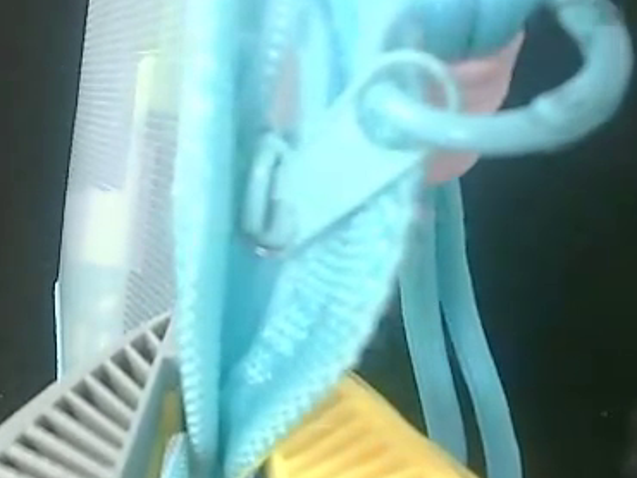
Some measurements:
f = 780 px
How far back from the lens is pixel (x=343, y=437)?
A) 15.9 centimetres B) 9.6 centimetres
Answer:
B
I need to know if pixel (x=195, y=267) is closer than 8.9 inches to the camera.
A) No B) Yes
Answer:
B
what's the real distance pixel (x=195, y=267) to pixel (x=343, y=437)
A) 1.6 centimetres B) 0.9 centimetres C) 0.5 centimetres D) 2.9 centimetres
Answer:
D
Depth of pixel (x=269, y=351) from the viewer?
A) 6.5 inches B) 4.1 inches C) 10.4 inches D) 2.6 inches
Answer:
B
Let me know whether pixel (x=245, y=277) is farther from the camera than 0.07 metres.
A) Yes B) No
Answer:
A
